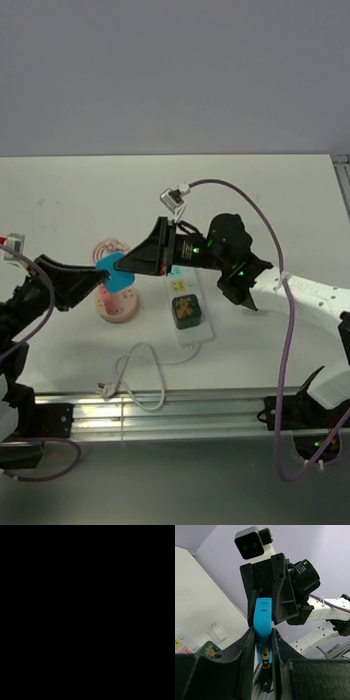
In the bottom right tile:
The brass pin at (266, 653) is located 0.9 inches from the end effector's fingertips.
